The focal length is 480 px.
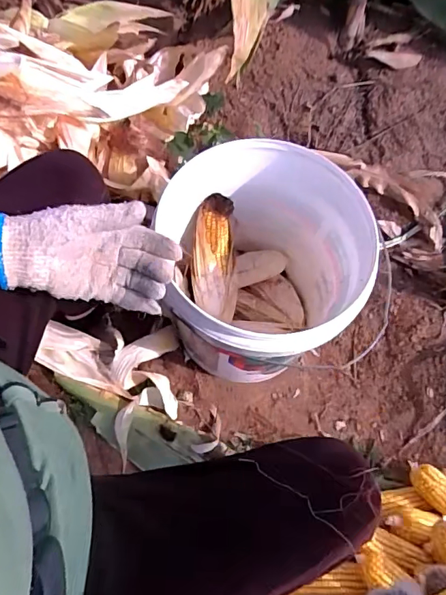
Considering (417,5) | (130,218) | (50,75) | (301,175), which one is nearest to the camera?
(130,218)

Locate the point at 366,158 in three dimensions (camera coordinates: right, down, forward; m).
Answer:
(0.324, -0.313, 1.072)

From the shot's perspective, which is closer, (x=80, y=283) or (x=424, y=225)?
(x=80, y=283)

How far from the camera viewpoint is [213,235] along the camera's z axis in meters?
0.767

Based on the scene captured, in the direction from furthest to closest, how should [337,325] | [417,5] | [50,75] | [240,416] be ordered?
[417,5] > [240,416] > [50,75] > [337,325]

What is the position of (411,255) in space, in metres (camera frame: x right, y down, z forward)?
(0.403, -0.090, 1.016)

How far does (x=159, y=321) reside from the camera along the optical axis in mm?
930

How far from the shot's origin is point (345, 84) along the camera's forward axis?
3.454 ft

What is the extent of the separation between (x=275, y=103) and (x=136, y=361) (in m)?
0.642

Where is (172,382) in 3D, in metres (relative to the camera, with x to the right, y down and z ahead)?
(-0.096, 0.163, 0.914)

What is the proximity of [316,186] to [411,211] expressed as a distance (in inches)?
16.44

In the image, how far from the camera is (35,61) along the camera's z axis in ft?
2.554

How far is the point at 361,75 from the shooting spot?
41.59 inches

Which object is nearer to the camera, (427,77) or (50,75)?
(50,75)

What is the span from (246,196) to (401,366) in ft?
1.485

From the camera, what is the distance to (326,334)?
61.0cm

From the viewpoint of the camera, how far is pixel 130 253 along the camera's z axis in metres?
0.486

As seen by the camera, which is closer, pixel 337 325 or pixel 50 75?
pixel 337 325

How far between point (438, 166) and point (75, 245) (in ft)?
2.972

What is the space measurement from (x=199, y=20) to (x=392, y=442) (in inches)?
39.09

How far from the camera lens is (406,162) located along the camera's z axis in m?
1.061

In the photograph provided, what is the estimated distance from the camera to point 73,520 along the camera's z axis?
1.106 ft

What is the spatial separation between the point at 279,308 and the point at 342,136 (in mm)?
447
